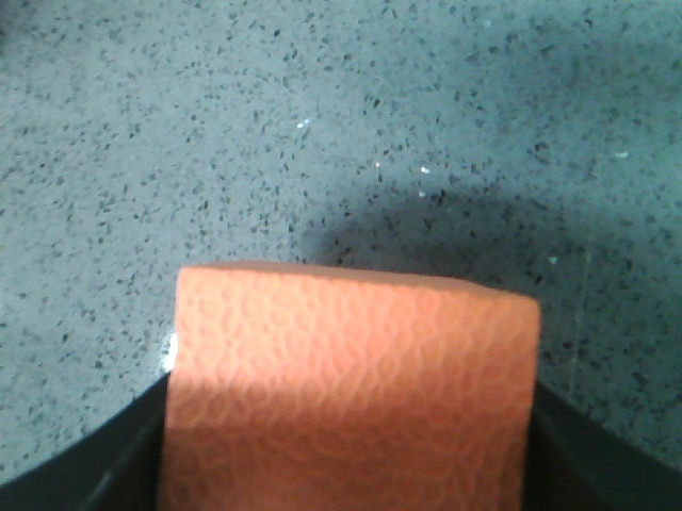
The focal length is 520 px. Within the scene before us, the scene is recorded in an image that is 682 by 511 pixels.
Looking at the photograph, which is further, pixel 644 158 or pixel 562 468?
pixel 644 158

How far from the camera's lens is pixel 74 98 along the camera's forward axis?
192 millimetres

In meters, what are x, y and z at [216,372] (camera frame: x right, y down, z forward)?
(-0.019, 0.020, 0.082)

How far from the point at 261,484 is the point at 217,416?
0.040ft

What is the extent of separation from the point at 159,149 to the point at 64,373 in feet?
0.29

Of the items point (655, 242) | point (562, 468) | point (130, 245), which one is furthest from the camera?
point (130, 245)

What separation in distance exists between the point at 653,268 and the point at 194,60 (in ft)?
0.53

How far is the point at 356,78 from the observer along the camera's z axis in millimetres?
174

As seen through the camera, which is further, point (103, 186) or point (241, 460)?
point (103, 186)

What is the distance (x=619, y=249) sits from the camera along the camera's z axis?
0.521 ft

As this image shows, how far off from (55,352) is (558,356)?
17.2 cm

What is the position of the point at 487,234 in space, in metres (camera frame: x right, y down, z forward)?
(0.047, -0.003, 0.165)

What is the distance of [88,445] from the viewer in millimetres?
72

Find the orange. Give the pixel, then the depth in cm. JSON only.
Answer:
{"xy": [352, 384], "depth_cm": 8.1}

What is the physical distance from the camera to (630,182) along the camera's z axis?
0.16 metres

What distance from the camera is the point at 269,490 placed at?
0.08 m

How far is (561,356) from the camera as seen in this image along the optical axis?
161mm

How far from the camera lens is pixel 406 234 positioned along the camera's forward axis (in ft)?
0.56
